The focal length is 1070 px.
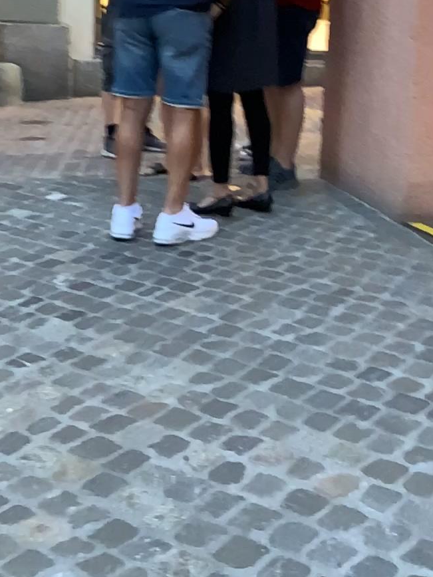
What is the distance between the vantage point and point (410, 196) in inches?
174

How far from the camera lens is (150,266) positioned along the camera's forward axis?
12.6 feet

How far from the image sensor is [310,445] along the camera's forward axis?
2581mm

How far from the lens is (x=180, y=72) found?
433 cm

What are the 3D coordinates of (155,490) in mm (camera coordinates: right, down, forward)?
(-136, 447, 2419)

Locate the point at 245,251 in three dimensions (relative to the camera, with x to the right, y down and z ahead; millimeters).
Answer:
(108, -139, 3977)

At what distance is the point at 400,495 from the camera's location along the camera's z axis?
2.36 m

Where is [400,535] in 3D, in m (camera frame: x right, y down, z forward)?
(0.37, 0.50, 2.21)

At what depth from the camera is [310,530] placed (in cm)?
225

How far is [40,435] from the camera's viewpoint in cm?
268

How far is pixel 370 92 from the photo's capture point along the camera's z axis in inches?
183

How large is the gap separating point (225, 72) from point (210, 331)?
1.59 metres

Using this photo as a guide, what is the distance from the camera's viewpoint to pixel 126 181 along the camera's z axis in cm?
428
